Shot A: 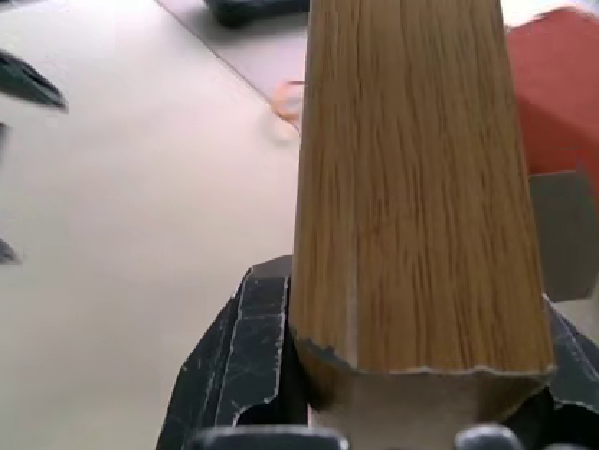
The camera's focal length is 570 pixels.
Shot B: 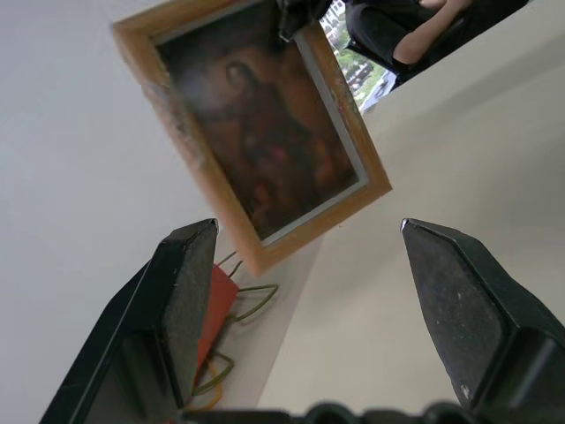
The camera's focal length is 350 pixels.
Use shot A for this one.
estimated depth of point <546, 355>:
0.06 m
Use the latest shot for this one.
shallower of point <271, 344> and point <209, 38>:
point <209, 38>
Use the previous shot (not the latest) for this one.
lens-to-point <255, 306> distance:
0.08 m
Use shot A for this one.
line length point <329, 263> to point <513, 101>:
0.04 m
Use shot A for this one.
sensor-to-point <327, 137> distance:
0.08 m
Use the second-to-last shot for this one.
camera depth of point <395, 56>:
0.08 m
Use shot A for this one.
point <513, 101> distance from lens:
0.08 m
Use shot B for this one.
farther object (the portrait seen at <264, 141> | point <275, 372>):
point <275, 372>
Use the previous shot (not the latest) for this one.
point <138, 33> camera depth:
0.61 m
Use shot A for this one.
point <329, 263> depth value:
0.07 m
